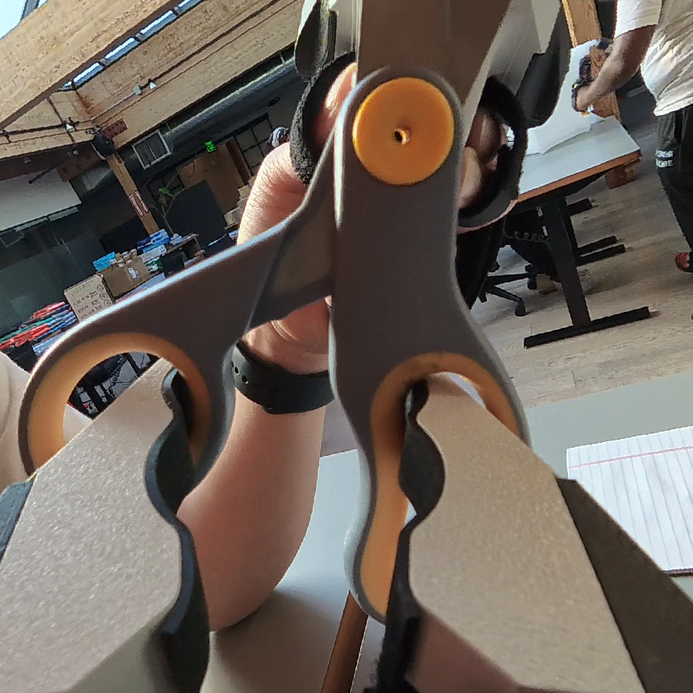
Input: The spot at (x=209, y=501) closer than 74 cm to the lens?
Output: Yes.
Input: Please tell me whether the spot at (x=171, y=438) or the spot at (x=534, y=309) is farther from the camera.
Output: The spot at (x=534, y=309).
Input: From where the camera stands, is the spot at (x=50, y=640) or the spot at (x=466, y=272) closer?
Output: The spot at (x=50, y=640).
